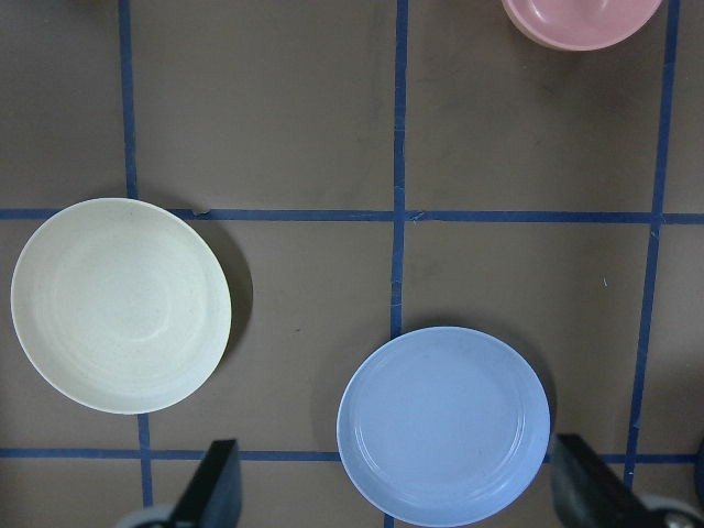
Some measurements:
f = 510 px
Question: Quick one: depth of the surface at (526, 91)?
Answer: ~45.8 cm

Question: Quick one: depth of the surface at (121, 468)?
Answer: ~51.5 cm

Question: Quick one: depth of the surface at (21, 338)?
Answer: ~46.5 cm

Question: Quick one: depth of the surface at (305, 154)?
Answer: ~46.7 cm

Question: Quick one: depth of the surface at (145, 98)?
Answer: ~46.1 cm

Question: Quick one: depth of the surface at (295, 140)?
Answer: ~46.6 cm

